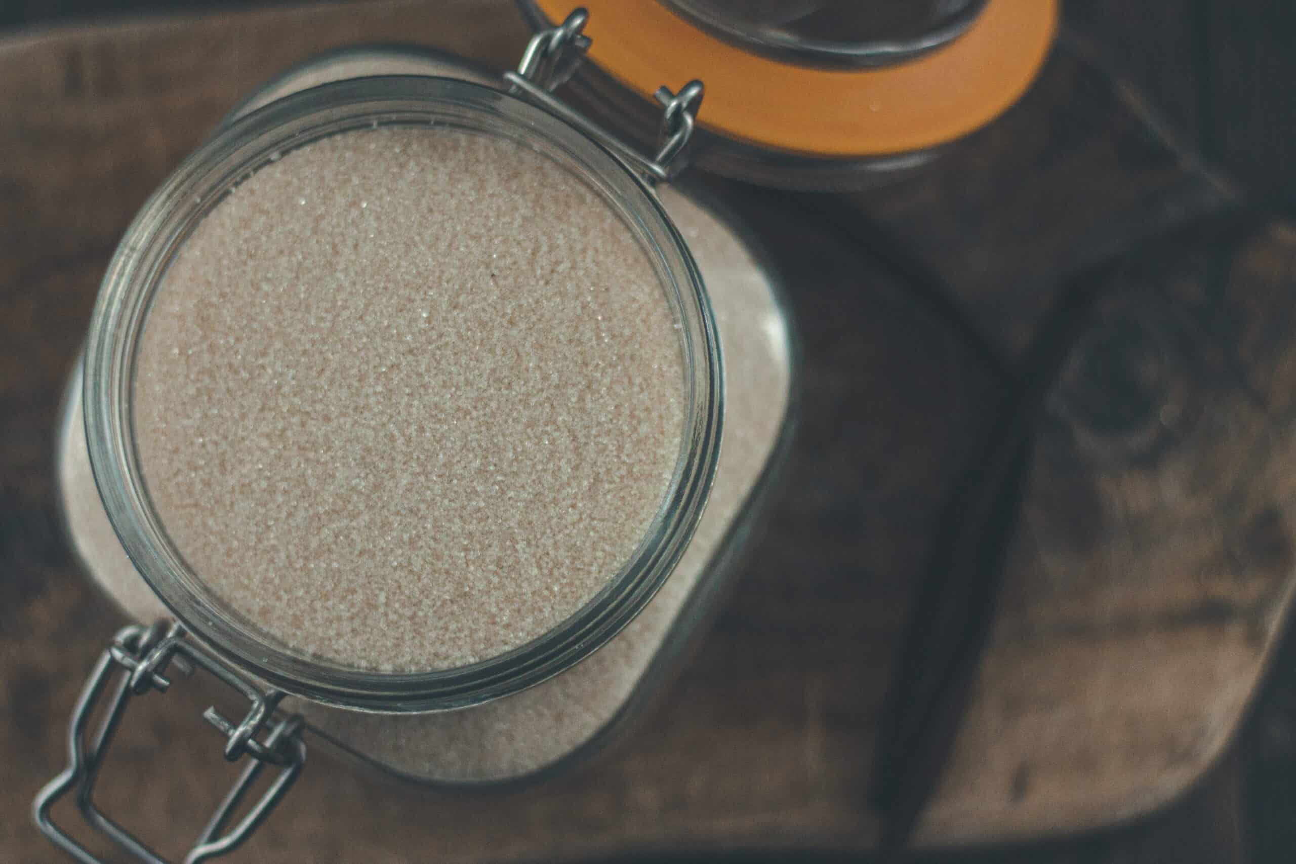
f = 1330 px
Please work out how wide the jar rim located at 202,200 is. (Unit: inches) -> Around 3.5in across.
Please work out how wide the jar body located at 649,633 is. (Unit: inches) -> Around 4.0in across.
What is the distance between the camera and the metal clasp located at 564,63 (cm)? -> Roughly 20.7cm from the viewpoint.
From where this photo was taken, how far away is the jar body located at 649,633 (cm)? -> 21.6cm from the camera.
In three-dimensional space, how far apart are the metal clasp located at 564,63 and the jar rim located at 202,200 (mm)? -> Looks like 58mm.
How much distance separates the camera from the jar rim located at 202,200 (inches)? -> Maybe 7.6in.
